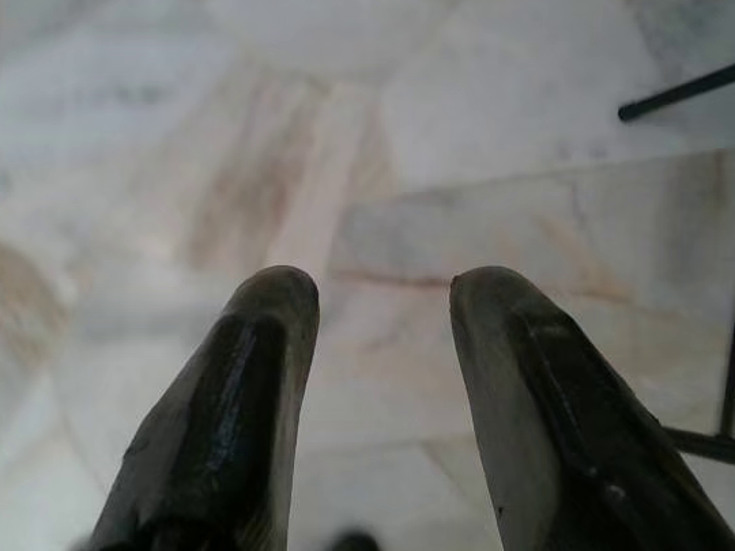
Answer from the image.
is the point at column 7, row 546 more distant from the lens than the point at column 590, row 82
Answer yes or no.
no
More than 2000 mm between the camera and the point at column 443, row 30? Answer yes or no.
no
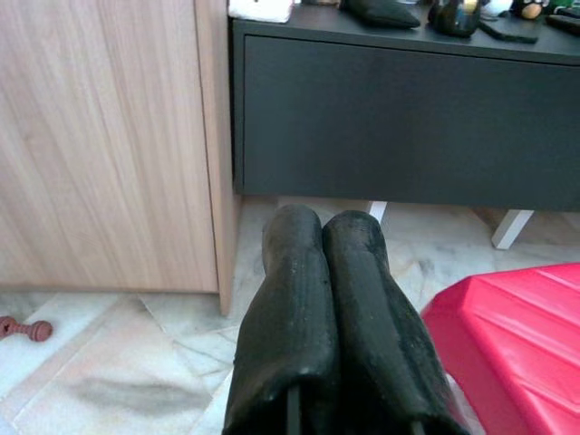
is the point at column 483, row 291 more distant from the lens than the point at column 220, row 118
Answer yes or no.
no
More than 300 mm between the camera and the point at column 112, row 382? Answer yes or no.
yes
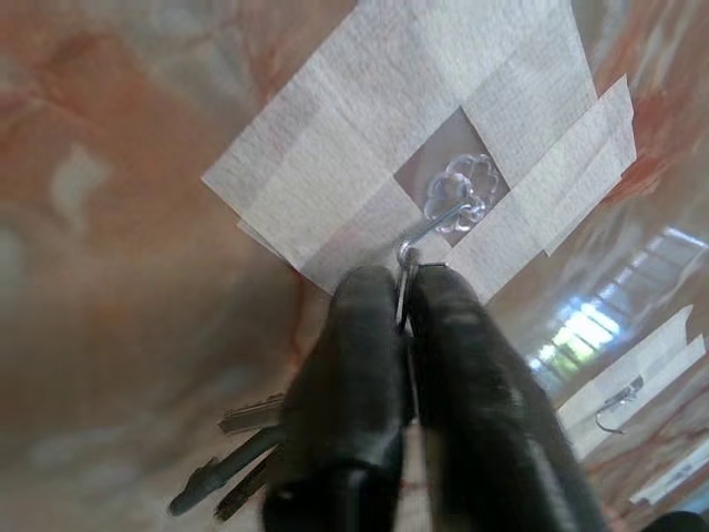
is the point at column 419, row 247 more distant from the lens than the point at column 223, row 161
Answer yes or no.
yes
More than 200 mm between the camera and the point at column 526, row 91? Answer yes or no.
no
